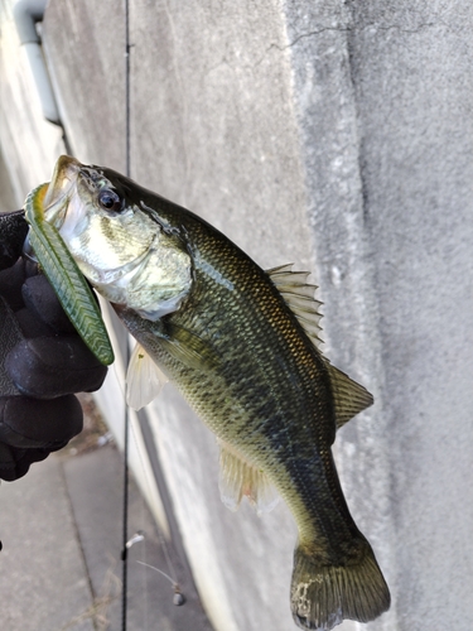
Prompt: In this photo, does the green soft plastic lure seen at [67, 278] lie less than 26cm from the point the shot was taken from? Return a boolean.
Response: false

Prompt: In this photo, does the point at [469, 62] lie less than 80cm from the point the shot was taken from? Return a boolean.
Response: true

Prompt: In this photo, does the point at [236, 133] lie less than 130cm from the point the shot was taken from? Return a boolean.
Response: true

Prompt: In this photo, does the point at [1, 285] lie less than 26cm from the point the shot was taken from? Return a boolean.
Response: false

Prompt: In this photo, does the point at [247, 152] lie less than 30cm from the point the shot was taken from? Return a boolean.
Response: false

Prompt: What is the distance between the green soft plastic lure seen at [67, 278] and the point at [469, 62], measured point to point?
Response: 30.8cm

